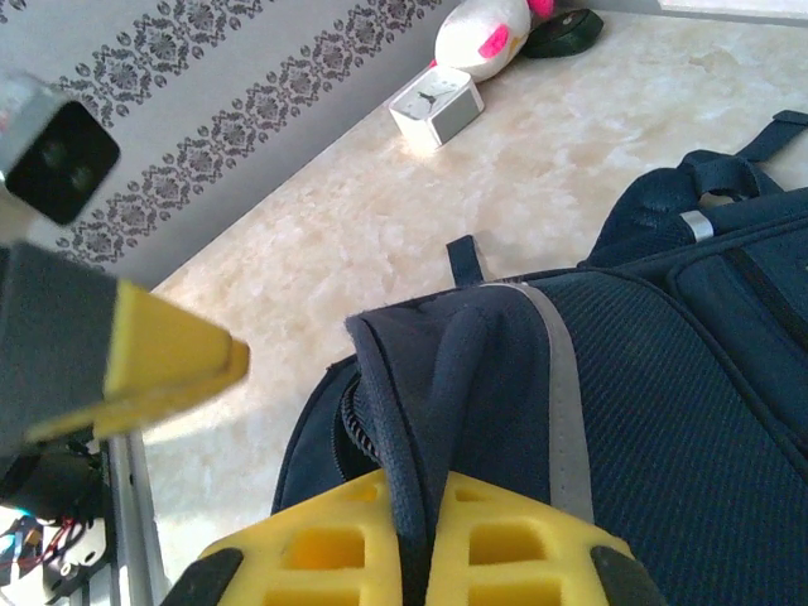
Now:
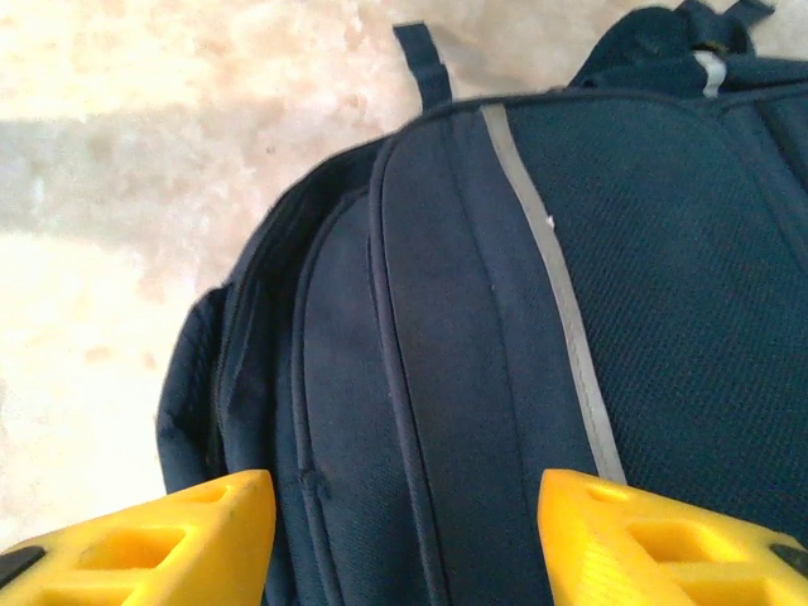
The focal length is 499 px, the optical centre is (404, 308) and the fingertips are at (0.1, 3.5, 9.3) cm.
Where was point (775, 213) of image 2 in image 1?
[715, 350]
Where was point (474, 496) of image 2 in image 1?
out of view
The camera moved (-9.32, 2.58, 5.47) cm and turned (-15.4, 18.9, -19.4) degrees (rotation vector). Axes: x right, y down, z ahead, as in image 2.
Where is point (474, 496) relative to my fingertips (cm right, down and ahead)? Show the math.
Match in image 1: out of view, so can't triangulate
Depth ≈ 14.3 cm
Right of the camera = (x - centre x) × depth / focal length = (474 - 404) × 14.3 / 499 = 2.0 cm
Down from the camera = (y - centre y) × depth / focal length = (496 - 308) × 14.3 / 499 = 5.4 cm
From the fingertips = (right, down, depth) - fingertips = (2.0, 5.4, 14.3) - (0.1, 3.5, 9.3) = (1.9, 1.9, 5.0) cm
Between the fingers? no
